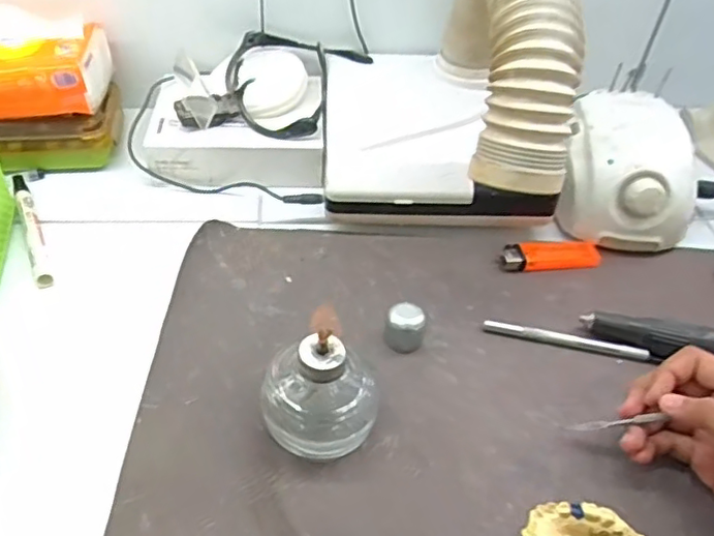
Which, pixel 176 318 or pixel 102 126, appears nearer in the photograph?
pixel 176 318

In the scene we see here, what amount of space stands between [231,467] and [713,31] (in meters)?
0.767

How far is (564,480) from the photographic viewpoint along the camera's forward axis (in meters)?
0.408

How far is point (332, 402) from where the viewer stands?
411 millimetres

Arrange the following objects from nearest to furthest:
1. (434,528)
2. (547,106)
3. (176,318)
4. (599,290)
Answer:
(434,528) → (547,106) → (176,318) → (599,290)

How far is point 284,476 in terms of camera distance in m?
0.393

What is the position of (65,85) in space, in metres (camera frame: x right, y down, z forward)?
(-0.255, -0.159, 0.532)

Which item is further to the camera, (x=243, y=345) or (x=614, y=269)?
(x=614, y=269)

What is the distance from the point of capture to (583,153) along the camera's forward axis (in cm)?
55.8

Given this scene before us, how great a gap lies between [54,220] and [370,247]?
27.9 cm

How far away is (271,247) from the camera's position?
540mm

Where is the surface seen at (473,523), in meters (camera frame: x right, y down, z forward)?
(0.068, 0.153, 0.387)

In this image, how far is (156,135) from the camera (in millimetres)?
569

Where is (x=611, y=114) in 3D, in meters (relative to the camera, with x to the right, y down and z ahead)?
(0.213, -0.131, 0.570)

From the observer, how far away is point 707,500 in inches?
16.18

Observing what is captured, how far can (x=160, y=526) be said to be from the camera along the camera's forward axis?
1.188 ft

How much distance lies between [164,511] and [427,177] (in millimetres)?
323

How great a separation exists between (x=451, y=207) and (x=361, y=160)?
0.085 m

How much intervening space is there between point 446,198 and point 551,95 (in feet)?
0.432

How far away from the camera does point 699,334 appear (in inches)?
18.74

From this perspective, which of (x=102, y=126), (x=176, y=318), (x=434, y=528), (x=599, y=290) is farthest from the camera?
(x=102, y=126)

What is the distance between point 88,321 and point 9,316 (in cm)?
6.2
